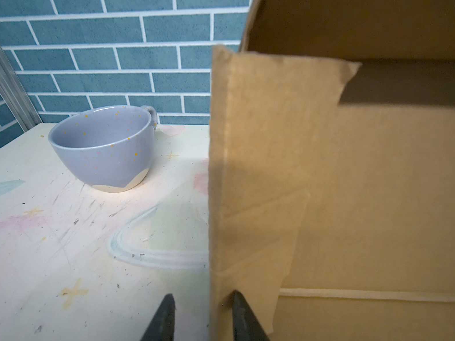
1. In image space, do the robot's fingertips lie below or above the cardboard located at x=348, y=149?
Below.
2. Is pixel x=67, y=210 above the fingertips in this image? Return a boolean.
True.
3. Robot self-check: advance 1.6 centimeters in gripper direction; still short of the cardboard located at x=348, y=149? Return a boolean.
True
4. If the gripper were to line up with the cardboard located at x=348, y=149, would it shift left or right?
Right.
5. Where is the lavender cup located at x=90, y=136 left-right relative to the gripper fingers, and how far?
Left: 16.6 centimeters.
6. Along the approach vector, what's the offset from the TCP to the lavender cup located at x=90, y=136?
22.6 centimeters.
